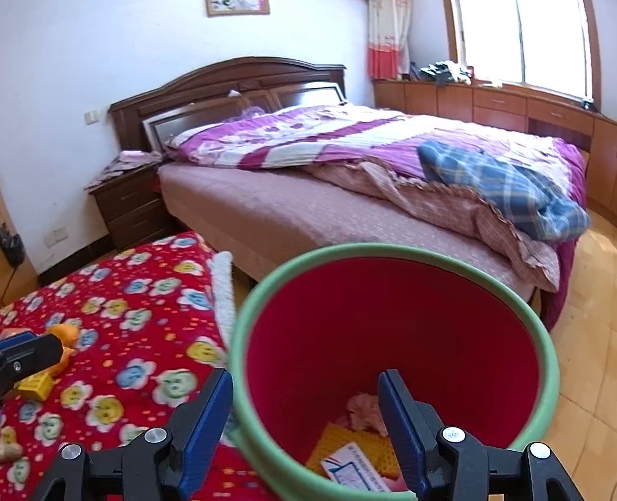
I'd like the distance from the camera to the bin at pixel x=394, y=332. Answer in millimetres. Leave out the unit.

333

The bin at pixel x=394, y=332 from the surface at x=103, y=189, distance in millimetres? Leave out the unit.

1785

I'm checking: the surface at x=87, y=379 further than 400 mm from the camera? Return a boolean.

False

